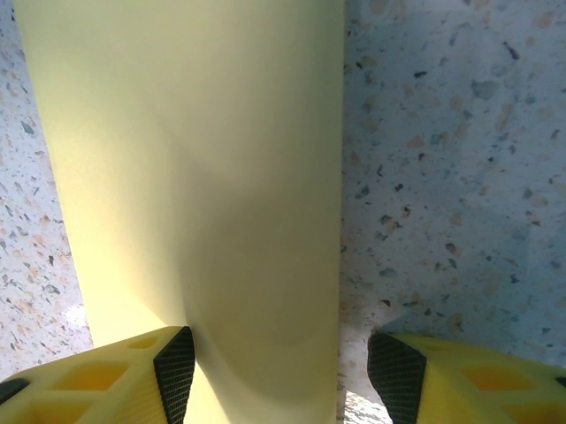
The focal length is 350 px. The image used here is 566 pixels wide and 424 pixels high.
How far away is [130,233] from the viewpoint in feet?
0.306

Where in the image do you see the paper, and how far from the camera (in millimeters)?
(195, 177), 79 millimeters

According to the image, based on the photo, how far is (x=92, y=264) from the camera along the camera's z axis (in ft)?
0.345

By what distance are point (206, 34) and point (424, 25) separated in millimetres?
42

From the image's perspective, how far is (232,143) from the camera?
0.241ft

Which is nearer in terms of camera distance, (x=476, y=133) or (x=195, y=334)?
(x=476, y=133)

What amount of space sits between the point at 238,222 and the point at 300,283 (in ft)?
0.066

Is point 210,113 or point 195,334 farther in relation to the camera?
point 195,334

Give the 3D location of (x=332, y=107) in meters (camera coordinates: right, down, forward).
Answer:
(0.010, -0.022, 0.070)

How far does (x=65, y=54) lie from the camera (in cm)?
8.4

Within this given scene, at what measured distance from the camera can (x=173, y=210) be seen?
0.085 meters

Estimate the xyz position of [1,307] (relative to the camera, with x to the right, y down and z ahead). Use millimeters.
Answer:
(-106, 35, 129)

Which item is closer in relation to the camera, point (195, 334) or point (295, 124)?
point (295, 124)

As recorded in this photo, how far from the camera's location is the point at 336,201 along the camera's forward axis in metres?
0.077

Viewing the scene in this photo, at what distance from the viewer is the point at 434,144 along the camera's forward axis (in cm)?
7.0

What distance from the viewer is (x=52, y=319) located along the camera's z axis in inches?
4.83

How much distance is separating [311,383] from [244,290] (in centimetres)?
3.2
